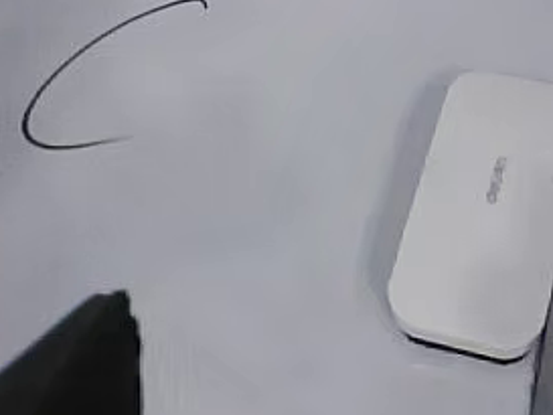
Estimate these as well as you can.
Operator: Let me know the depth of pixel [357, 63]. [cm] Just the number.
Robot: 47.5
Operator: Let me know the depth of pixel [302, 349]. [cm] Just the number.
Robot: 40.0
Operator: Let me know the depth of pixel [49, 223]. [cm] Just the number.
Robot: 44.6
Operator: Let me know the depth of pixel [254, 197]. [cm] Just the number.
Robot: 44.1
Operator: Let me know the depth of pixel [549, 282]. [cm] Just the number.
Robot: 37.0
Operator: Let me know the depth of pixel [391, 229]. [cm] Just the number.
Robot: 42.5
